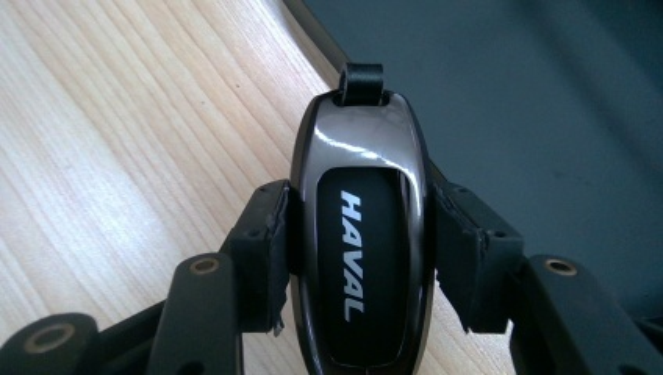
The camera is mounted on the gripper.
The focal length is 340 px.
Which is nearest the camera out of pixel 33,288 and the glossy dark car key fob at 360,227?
the glossy dark car key fob at 360,227
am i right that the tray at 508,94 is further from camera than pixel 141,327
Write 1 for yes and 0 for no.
1
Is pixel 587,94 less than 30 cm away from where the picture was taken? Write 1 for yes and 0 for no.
1
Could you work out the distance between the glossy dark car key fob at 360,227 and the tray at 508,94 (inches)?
4.7 in
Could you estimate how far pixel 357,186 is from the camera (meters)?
0.088 m
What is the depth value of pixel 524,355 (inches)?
2.6 in
